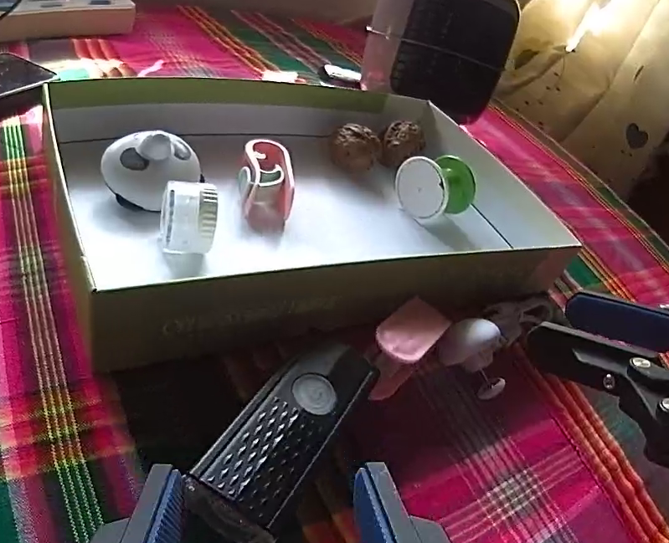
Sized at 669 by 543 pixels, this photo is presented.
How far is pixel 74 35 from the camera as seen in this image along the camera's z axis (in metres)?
0.353

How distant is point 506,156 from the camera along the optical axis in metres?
0.427

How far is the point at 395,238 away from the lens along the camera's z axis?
25.5 centimetres

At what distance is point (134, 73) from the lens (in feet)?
1.010

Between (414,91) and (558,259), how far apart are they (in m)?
0.195

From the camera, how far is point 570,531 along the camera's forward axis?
0.531 feet

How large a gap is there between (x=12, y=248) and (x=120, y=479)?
105 millimetres

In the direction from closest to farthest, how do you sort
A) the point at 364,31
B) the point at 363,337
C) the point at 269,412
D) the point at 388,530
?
1. the point at 388,530
2. the point at 269,412
3. the point at 363,337
4. the point at 364,31

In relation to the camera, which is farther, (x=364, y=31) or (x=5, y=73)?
(x=364, y=31)

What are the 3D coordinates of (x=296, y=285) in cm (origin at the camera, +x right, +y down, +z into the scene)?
(-1.2, 0.4, 15.8)

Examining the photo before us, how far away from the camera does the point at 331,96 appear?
0.294 m

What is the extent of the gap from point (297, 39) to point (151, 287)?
44.3cm

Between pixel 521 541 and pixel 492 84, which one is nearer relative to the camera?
pixel 521 541

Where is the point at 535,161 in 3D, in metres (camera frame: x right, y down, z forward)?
(0.189, -0.107, 0.454)

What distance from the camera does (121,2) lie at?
37.0 cm

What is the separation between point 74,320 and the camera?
15.6 cm

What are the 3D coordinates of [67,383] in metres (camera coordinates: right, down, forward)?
(-0.081, 0.033, 0.138)

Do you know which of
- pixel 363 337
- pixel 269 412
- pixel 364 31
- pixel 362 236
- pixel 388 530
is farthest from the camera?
pixel 364 31

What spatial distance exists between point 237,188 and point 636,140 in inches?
36.38

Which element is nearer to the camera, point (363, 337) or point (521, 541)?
point (521, 541)

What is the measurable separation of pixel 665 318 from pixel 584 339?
0.057m

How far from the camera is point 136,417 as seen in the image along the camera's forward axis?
5.48 inches

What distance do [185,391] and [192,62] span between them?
29.0 centimetres
